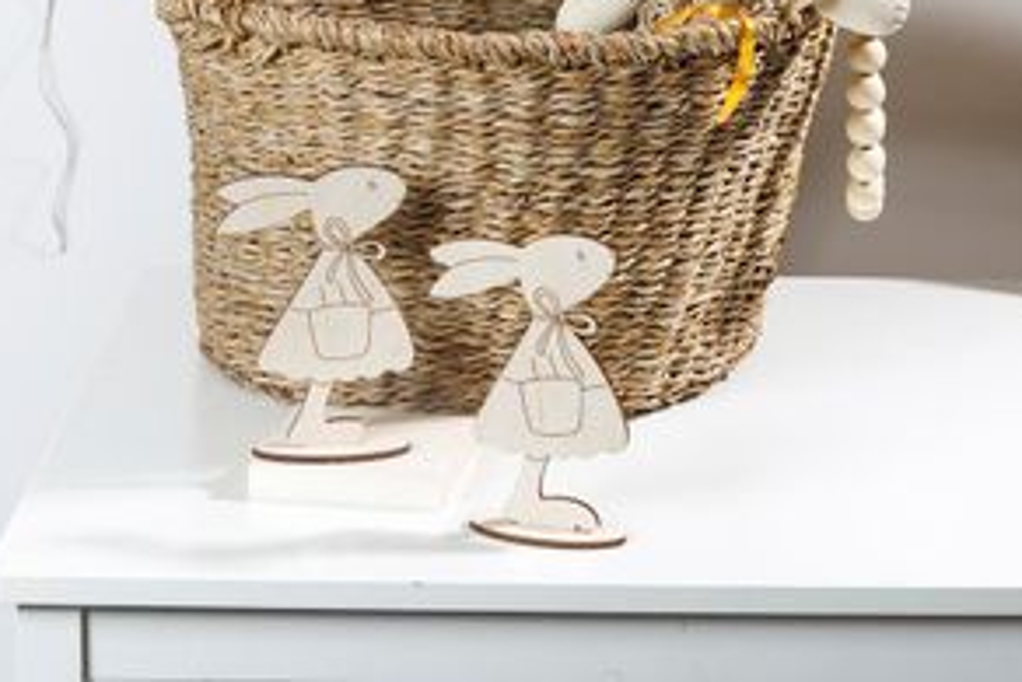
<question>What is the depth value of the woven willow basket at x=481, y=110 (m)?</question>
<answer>Roughly 1.65 meters</answer>
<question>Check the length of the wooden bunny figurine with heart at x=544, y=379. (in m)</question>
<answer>Roughly 0.15 meters</answer>
